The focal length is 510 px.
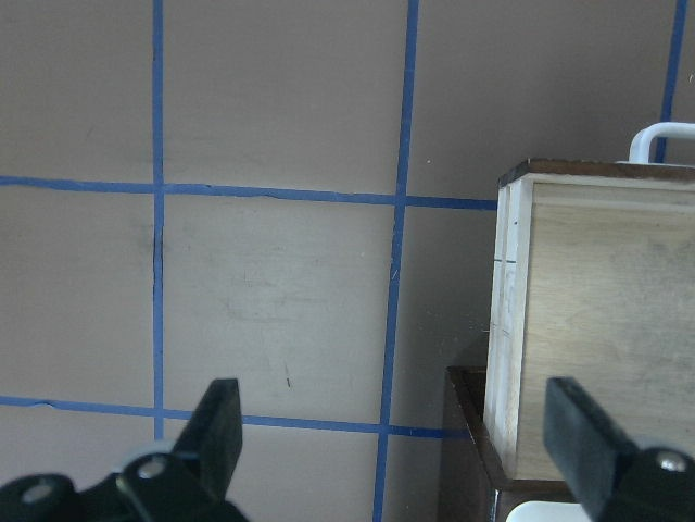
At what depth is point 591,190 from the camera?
1.155 feet

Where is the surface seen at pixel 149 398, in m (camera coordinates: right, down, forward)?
(-0.216, 0.145, 0.531)

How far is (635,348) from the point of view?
0.379 m

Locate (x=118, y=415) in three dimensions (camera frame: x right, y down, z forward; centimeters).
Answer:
(-25.1, 16.5, 53.5)

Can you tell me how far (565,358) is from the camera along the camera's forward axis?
0.381 metres

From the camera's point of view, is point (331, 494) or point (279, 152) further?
point (331, 494)

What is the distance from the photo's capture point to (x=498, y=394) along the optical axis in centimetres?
36.8

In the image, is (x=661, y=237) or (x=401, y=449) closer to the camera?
(x=661, y=237)

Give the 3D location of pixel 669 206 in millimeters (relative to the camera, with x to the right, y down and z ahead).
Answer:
(221, -38, 357)

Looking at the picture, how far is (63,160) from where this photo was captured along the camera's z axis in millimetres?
501

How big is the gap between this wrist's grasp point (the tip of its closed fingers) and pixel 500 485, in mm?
194

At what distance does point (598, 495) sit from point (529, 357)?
317 millimetres

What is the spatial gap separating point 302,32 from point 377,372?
33.7 centimetres

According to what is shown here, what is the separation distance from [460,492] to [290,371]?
202mm

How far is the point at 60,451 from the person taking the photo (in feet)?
1.787

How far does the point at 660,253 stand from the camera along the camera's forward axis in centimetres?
37.8

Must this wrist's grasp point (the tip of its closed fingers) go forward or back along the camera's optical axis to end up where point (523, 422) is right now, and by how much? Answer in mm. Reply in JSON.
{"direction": "forward", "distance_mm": 224}

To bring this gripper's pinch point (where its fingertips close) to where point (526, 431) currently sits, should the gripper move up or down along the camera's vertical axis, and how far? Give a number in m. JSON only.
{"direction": "down", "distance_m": 0.091}

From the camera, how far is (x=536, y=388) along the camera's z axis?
15.02 inches

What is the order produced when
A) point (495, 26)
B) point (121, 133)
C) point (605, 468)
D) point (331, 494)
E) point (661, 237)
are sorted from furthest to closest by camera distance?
point (331, 494), point (121, 133), point (495, 26), point (661, 237), point (605, 468)

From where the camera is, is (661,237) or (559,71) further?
(559,71)

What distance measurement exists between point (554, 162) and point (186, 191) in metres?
0.343

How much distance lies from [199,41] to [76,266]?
25.5 centimetres

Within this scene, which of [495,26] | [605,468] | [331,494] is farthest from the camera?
[331,494]

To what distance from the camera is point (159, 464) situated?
100 millimetres

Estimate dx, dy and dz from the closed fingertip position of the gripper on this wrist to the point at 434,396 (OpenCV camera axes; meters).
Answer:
(0.068, 0.100, 0.356)

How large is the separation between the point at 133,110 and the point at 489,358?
0.400 m
